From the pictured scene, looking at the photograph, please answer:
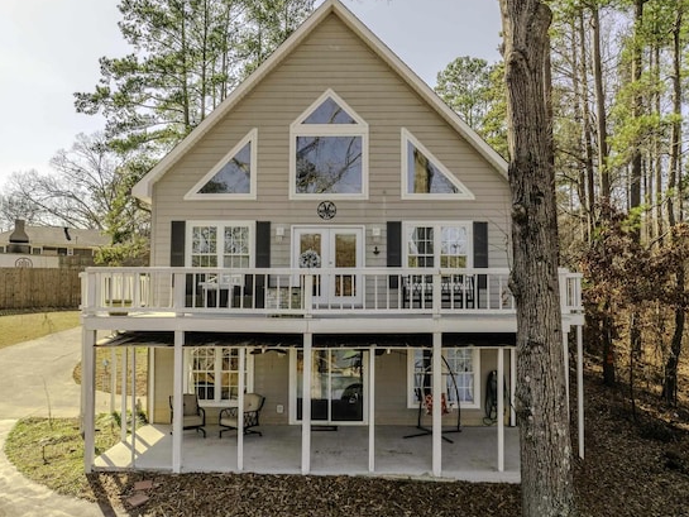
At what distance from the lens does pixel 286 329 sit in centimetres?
769

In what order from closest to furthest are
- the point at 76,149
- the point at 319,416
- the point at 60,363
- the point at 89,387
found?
the point at 89,387 → the point at 319,416 → the point at 60,363 → the point at 76,149

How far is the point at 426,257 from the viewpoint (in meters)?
10.2

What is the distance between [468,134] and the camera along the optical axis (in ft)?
32.7

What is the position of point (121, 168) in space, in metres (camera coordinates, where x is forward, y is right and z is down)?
(18.26, -9.32, -3.75)

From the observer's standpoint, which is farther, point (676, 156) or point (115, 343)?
point (676, 156)

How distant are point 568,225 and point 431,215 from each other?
36.5ft

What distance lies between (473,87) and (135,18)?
14953 millimetres

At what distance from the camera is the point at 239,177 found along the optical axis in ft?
33.6

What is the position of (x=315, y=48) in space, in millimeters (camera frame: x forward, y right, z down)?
(10297, -686, -4891)

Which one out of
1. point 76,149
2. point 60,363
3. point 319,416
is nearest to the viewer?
point 319,416

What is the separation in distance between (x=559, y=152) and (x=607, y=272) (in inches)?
233

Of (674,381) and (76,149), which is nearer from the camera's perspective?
(674,381)

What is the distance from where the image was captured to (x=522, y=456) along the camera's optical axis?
220 inches

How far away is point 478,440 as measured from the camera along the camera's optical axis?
9.12m

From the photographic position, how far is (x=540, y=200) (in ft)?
18.4

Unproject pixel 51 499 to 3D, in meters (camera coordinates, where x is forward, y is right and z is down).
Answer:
(6.76, -4.60, 3.79)

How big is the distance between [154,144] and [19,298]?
1389 centimetres

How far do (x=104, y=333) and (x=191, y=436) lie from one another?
7.89 meters

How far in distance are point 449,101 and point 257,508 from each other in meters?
20.0

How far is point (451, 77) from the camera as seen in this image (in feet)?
71.2

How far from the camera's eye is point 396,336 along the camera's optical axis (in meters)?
8.63

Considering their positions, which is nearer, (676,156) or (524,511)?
(524,511)
